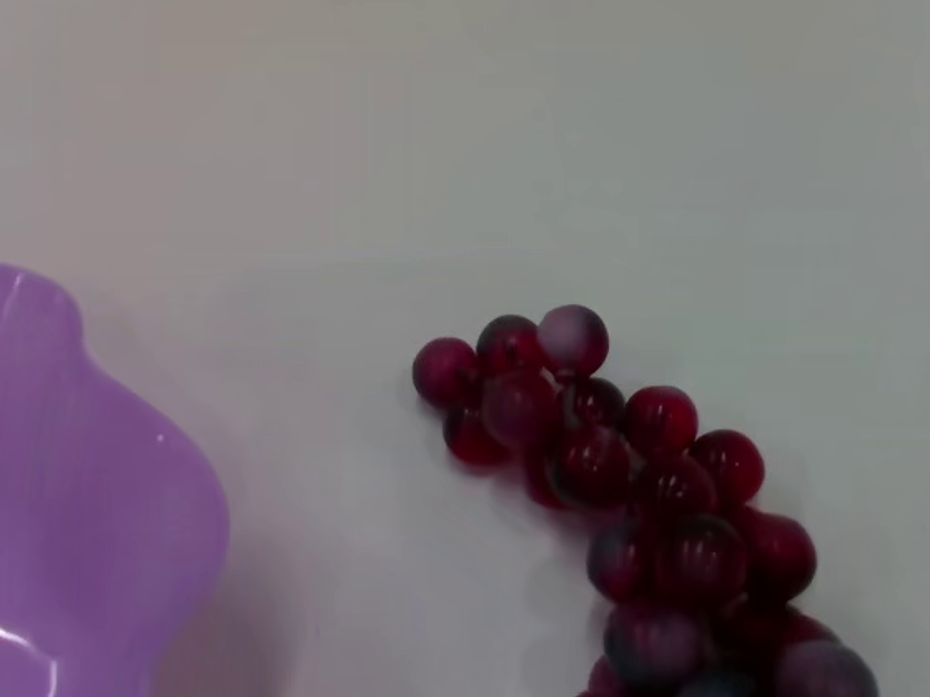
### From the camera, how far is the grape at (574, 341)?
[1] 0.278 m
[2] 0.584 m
1

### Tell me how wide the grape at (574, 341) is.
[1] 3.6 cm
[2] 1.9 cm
2

